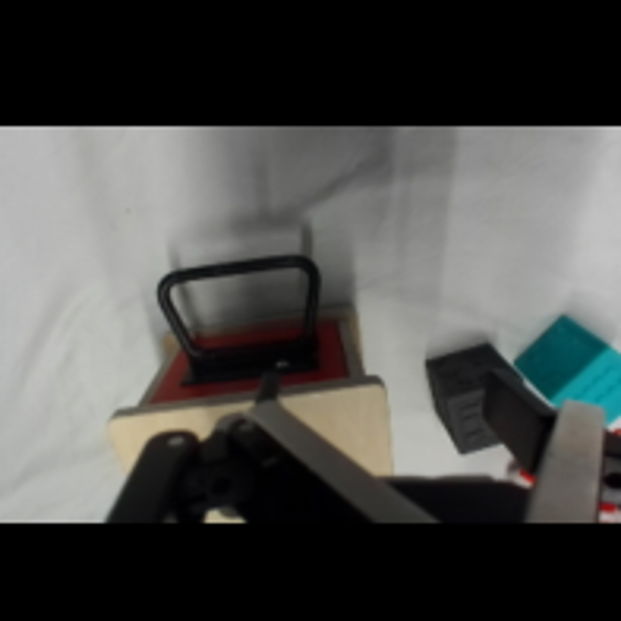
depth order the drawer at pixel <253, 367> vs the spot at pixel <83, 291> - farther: spot at pixel <83, 291>
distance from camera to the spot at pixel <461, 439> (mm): 291
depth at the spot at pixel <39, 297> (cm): 28.5
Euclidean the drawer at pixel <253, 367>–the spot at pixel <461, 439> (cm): 17.3
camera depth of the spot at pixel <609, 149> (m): 0.268
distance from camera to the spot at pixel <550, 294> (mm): 306
